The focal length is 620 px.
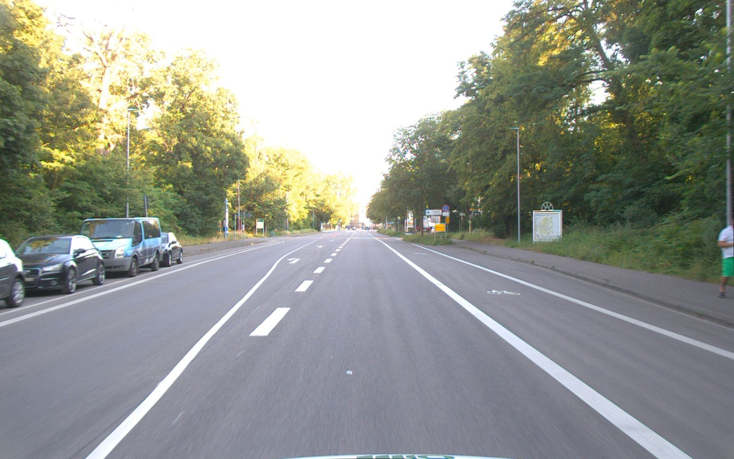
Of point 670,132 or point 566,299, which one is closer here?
point 566,299

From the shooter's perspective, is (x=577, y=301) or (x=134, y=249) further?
(x=134, y=249)

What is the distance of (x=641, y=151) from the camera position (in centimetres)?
3668

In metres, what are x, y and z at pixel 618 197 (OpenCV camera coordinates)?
(14.13, -1.52, 35.51)

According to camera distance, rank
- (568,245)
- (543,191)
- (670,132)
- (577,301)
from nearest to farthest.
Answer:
(577,301)
(670,132)
(568,245)
(543,191)

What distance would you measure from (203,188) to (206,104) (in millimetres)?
8262

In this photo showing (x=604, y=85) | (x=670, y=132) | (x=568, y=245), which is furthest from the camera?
(x=604, y=85)

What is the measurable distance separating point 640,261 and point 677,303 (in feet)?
34.8

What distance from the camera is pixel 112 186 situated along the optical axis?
3713cm

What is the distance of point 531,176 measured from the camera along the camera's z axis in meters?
49.8

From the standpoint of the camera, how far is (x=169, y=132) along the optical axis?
63826 mm

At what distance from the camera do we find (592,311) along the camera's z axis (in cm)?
1168

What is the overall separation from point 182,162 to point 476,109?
2877cm

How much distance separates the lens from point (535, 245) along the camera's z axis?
122 ft

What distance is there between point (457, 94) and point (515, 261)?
1330 inches

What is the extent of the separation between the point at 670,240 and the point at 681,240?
2.63ft

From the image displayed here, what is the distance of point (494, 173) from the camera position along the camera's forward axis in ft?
166

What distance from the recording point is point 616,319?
10691 mm

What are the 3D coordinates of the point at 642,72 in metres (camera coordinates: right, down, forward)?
(7.60, -4.13, 17.41)

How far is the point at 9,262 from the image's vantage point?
1257cm

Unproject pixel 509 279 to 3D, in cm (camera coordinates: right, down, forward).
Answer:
(411, 155, 1857)

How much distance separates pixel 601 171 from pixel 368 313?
36845 millimetres

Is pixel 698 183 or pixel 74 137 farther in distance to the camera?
pixel 74 137
